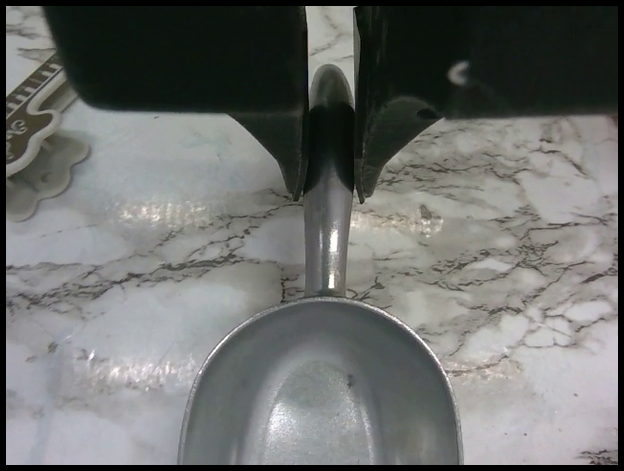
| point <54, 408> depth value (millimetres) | 135 |
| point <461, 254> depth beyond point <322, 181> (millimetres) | 46 |
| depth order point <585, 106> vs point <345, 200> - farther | point <345, 200> |
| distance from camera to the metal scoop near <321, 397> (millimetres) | 133 |
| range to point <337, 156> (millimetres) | 125 |
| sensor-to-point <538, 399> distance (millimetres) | 156 |
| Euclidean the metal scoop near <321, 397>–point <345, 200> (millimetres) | 70 |
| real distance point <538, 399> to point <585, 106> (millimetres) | 163 |
